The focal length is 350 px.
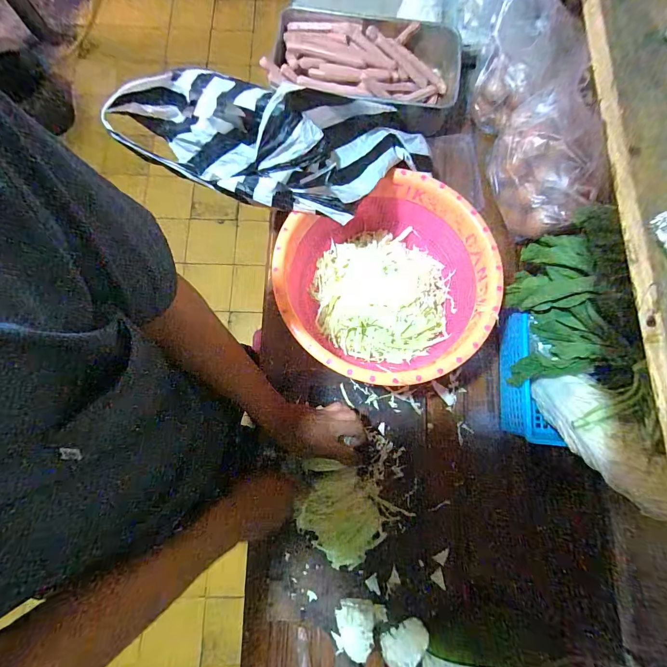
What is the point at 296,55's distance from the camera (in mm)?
641

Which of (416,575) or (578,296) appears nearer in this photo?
(578,296)

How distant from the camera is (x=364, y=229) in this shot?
0.623m

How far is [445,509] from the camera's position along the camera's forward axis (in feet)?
1.864

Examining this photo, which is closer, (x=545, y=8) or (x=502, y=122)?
(x=545, y=8)

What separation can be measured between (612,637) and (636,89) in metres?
0.622

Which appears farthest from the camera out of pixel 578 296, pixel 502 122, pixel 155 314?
pixel 502 122

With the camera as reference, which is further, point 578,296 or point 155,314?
point 578,296

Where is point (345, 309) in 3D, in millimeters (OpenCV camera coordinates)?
(20, -40, 582)

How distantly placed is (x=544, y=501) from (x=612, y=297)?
0.325 m

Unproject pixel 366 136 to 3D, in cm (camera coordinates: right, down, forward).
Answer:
(4.9, -29.8, 53.1)

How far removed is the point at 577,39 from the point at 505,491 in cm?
69.7

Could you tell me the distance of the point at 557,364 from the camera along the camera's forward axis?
0.494m

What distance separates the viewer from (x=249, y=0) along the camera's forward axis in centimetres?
137.6

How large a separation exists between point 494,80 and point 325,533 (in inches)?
32.91

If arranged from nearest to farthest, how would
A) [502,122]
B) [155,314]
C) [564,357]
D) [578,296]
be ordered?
[155,314]
[578,296]
[564,357]
[502,122]

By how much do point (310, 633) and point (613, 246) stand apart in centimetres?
67.5

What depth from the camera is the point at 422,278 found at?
0.577 metres

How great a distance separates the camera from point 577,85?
0.543 meters

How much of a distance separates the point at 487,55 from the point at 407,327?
532 millimetres

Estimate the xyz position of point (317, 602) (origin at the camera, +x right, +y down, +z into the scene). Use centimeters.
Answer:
(-2.4, 40.0, 52.3)

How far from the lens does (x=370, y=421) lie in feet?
1.920

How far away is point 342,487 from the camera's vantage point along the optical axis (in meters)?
0.526
